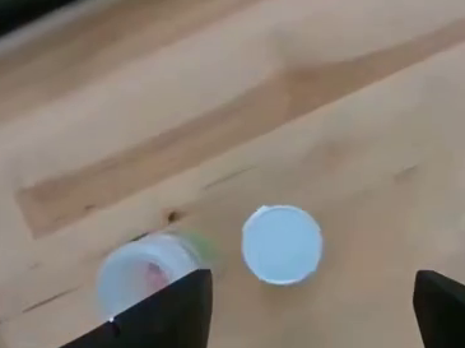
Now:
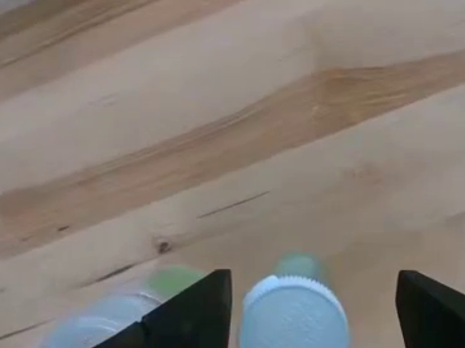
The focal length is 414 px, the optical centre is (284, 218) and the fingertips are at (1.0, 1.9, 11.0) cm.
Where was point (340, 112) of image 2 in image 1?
[304, 100]
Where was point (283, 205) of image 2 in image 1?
[266, 176]
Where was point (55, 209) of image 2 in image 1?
[82, 192]
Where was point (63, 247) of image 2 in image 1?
[89, 224]
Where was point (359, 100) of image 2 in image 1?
[319, 89]
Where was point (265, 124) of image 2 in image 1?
[247, 113]
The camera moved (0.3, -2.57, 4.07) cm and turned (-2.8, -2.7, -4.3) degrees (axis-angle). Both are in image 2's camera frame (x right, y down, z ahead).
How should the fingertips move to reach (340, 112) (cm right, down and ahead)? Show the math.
Match in image 1: (304, 100)
Lens distortion: small
Corrected for the turn = (304, 100) rotated by (2.8, 2.7, 4.3) degrees = (334, 80)
Shift in y = 80 - 112 = -32 px
Pixels from centre = 80 - 218 = -138 px
Depth = (focal length * move down - pixels from centre * move ahead) / shift = (414 * (-2.57) - (-138) * 4.07) / (-32) = (-1063.98 - (-561.66)) / (-32) = -502.32 / (-32) = 15.7 cm
Right of the camera = (x - centre x) * depth / focal length = (340 - 284) * 15.7 / 414 = 2.1 cm
Down from the camera = (y - centre y) * depth / focal length = (112 - 218) * 15.7 / 414 = -4.0 cm
Offset = (right, down, depth) - fingertips = (2.1, -4.0, 15.7) - (1.0, 1.9, 11.0) = (1.1, -5.9, 4.7) cm
Between the fingers? no
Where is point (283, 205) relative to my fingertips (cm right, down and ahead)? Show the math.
Match in image 1: (266, 176)
Lens distortion: small
Corrected for the turn = (266, 176) rotated by (2.8, 2.7, 4.3) degrees = (289, 155)
Shift in y = 155 - 205 = -50 px
Pixels from centre = 155 - 218 = -63 px
Depth = (focal length * move down - pixels from centre * move ahead) / shift = (414 * (-2.57) - (-63) * 4.07) / (-50) = (-1063.98 - (-256.41)) / (-50) = -807.57 / (-50) = 16.2 cm
Right of the camera = (x - centre x) * depth / focal length = (283 - 284) * 16.2 / 414 = 0.0 cm
Down from the camera = (y - centre y) * depth / focal length = (205 - 218) * 16.2 / 414 = -0.5 cm
Offset = (right, down, depth) - fingertips = (0.0, -0.5, 16.2) - (1.0, 1.9, 11.0) = (-1.0, -2.4, 5.2) cm
Between the fingers? no
